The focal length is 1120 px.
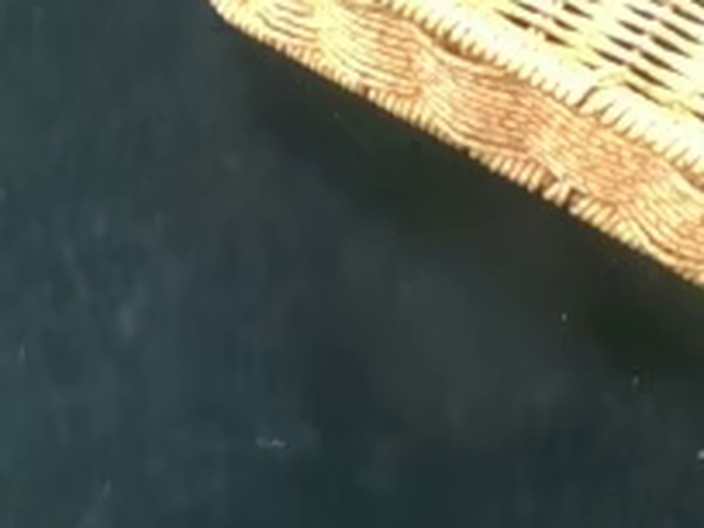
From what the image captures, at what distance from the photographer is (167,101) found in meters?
0.322

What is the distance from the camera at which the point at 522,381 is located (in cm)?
28.7

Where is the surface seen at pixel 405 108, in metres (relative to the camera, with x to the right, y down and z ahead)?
(0.014, -0.042, 0.308)

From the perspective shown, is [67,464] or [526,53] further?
[67,464]

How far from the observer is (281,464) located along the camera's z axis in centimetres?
28.6

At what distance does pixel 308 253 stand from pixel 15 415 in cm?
9.1

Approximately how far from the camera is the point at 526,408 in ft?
0.934

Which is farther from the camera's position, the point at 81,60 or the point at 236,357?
the point at 81,60

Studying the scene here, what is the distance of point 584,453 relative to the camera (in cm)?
28.0

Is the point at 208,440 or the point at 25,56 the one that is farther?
the point at 25,56

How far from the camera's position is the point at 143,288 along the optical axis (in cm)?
30.5

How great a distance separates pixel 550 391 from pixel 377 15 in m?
0.102

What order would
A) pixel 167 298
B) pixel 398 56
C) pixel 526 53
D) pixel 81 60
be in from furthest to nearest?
pixel 81 60 → pixel 167 298 → pixel 398 56 → pixel 526 53

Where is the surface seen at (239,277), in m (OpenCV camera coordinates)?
(-0.031, 0.004, 0.303)

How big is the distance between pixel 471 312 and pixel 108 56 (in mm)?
131

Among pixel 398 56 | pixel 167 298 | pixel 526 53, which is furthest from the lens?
pixel 167 298

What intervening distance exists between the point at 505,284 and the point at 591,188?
3.4cm

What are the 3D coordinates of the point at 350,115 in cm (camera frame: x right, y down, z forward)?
(-0.1, -4.1, 31.5)

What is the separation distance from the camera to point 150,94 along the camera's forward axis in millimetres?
324

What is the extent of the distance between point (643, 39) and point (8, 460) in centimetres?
20.3

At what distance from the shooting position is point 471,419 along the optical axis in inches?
11.22

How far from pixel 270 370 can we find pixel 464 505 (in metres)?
0.060

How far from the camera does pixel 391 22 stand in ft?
0.875
